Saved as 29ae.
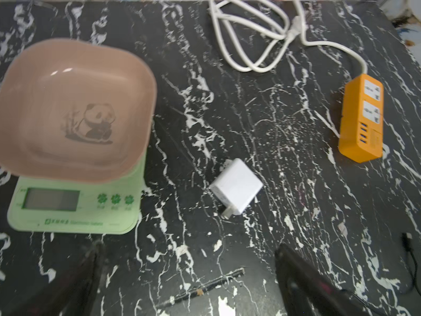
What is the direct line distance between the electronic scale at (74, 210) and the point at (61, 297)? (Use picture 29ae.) I'd say 155 millimeters.
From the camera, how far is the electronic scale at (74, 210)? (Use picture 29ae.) Somewhere near 178 millimeters.
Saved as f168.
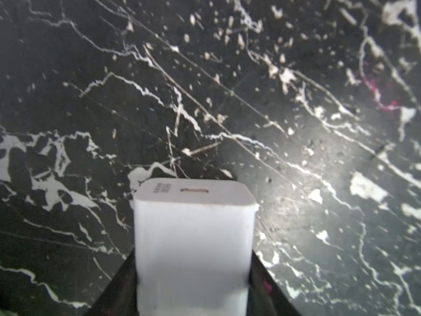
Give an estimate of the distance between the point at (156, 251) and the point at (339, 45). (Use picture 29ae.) Roughly 529 millimeters.
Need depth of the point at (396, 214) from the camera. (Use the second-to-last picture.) Approximately 337 millimeters.
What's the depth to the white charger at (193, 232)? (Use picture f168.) 69 millimeters from the camera.
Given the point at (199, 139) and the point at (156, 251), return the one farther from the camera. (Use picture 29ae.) The point at (199, 139) is more distant.
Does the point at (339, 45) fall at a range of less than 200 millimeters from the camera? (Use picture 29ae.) no
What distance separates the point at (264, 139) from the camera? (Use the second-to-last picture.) 303 millimeters or so.
